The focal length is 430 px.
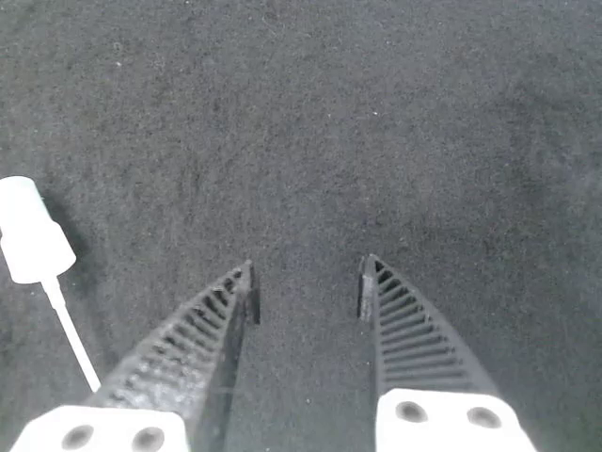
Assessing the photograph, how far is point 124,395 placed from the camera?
82mm

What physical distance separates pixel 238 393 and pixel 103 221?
0.093m

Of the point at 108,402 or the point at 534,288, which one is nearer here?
the point at 108,402

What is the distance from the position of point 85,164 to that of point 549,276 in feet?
0.671

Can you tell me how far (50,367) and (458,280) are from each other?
6.72 inches

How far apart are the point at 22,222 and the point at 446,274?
17.3cm

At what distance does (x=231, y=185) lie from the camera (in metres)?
0.188

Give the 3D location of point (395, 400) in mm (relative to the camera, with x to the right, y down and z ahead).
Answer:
(18, 33, 78)

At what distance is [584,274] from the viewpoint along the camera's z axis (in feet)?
0.565

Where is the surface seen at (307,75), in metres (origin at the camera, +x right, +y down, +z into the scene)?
(0.005, -0.067, 0.197)

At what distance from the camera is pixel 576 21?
0.196 meters

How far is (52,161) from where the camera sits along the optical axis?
0.637 feet

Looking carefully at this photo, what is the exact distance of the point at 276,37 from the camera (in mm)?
203

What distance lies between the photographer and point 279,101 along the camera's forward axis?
0.641 ft

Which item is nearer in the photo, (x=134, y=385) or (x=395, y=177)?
(x=134, y=385)

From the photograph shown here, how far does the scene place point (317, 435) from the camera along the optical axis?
0.165 meters

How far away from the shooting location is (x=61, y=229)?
0.614 feet

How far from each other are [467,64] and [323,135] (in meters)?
0.073

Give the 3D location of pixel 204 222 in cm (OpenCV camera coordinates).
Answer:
(-3.9, 0.1, 18.4)

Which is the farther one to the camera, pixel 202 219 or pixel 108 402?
pixel 202 219

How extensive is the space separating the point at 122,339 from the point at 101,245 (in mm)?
41
